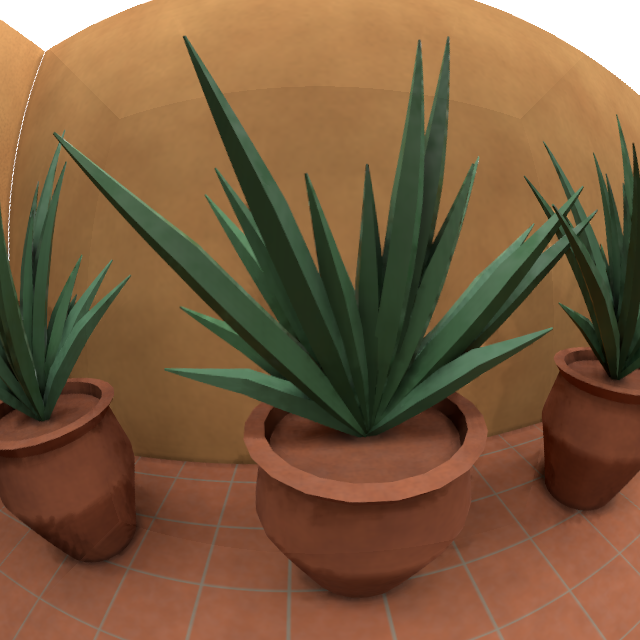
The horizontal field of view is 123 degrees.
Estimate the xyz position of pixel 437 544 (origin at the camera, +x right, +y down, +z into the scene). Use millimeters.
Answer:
(260, 498, 492)

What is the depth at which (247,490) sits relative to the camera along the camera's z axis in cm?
119.8

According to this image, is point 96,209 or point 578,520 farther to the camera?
point 96,209

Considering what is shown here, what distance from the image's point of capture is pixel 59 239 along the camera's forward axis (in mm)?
1139

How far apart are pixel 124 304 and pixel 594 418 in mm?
2026

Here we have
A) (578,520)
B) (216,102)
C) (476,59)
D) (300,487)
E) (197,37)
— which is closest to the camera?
(216,102)

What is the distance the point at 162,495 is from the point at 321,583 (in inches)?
35.24

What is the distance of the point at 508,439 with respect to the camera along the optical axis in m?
1.391

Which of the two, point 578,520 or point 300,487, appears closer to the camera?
point 300,487

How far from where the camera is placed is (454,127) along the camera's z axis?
115.1 centimetres

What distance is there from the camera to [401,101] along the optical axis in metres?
1.120

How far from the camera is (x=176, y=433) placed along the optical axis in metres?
1.357

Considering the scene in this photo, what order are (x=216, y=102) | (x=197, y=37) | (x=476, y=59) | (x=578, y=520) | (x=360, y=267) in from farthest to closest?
(x=476, y=59) → (x=197, y=37) → (x=578, y=520) → (x=360, y=267) → (x=216, y=102)

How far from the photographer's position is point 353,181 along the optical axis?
118.8 centimetres

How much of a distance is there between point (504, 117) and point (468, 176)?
4.057 ft

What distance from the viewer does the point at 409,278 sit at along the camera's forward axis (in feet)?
1.847

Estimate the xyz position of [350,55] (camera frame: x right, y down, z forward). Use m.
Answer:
(0.151, -1.313, 1.060)

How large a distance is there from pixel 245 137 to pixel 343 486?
606 mm

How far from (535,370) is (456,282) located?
0.784 meters

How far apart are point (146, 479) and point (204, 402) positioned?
54.9 cm

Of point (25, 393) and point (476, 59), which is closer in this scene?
point (25, 393)

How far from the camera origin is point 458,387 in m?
0.604

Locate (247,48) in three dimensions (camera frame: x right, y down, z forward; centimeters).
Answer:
(-36.5, -136.8, 102.5)
